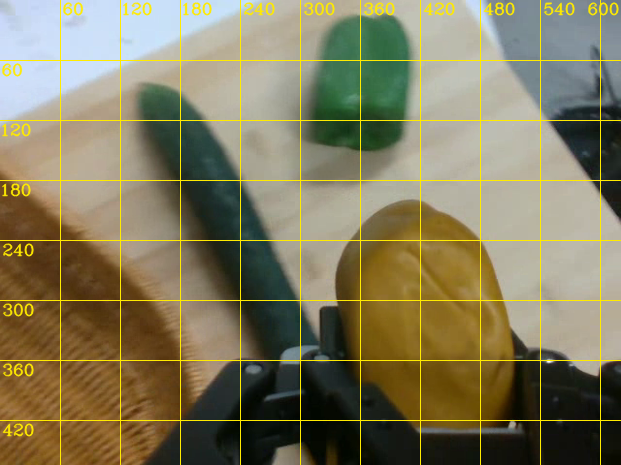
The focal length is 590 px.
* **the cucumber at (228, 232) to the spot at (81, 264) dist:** 9.1 centimeters
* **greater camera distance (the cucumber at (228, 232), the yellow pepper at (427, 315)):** The cucumber
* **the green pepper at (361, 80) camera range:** 37.5 centimeters
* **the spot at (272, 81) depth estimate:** 44.1 centimeters
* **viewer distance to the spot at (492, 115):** 43.3 centimeters
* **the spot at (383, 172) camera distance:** 42.1 centimeters
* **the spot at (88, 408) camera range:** 37.0 centimeters
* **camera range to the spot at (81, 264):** 36.2 centimeters
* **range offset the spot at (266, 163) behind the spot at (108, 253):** 8.3 centimeters
